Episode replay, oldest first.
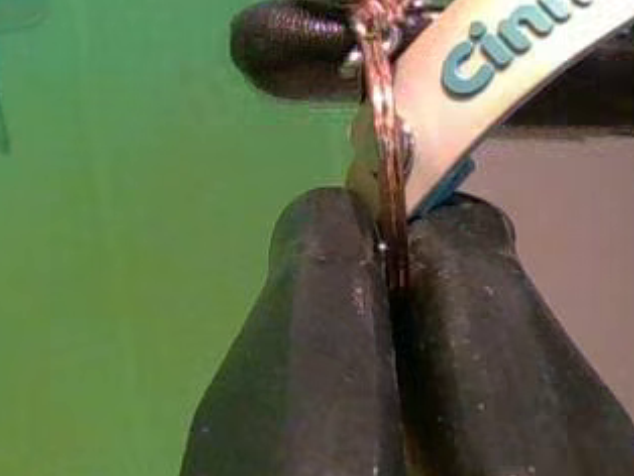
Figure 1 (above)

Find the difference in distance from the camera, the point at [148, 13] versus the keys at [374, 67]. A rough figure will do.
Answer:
255mm
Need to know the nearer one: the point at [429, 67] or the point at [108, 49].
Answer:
The point at [429, 67]
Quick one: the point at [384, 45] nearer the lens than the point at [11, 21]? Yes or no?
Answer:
Yes
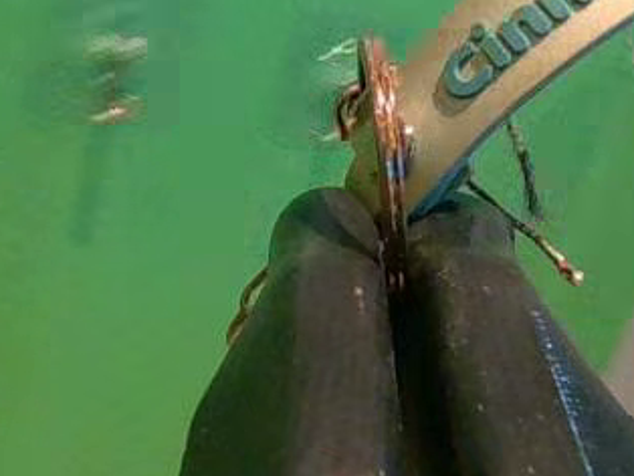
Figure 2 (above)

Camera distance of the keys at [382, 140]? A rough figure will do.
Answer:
87mm
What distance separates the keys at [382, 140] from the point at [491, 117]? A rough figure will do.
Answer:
12mm
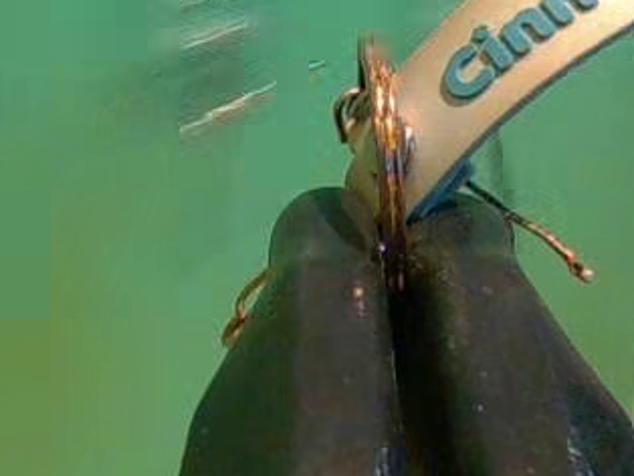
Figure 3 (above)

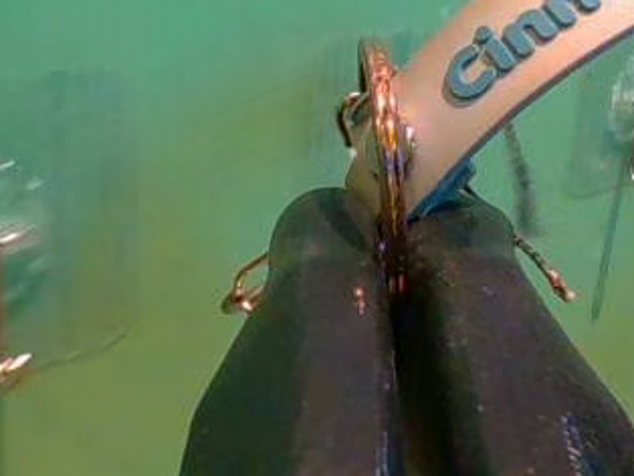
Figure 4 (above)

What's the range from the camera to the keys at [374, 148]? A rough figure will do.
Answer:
86mm
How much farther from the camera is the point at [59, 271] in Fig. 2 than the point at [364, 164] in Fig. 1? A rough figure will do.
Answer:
223mm
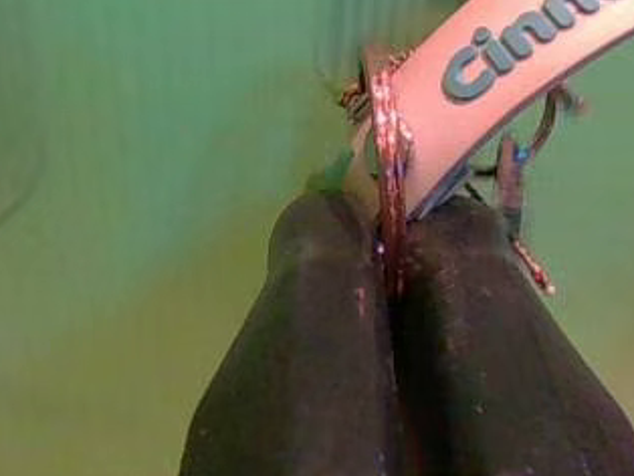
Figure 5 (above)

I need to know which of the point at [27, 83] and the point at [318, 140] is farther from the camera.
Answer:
The point at [318, 140]
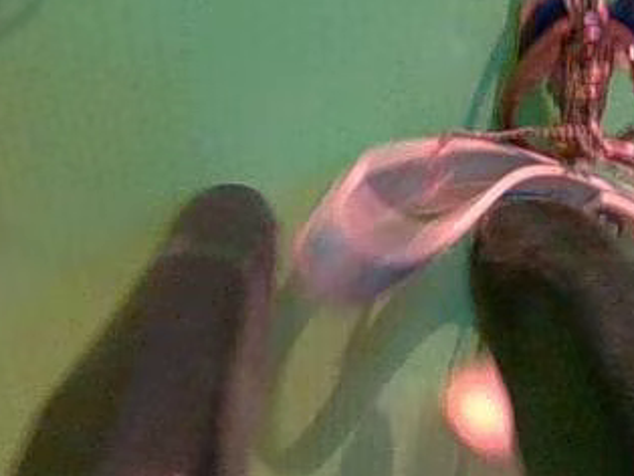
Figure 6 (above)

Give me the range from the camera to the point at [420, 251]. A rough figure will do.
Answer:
104mm
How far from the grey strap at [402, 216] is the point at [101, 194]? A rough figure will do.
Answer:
38mm
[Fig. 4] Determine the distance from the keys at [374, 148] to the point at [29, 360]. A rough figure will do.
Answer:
99mm
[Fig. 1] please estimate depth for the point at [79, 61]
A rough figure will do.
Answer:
340mm
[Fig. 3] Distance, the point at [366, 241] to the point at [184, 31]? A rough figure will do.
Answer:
166mm
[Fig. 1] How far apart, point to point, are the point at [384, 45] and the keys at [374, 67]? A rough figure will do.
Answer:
6mm
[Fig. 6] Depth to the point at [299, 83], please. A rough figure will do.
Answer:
104mm
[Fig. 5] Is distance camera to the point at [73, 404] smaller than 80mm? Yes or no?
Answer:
No
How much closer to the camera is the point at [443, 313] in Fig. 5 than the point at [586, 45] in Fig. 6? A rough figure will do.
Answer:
37mm
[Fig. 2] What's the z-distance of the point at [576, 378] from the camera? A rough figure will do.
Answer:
67mm
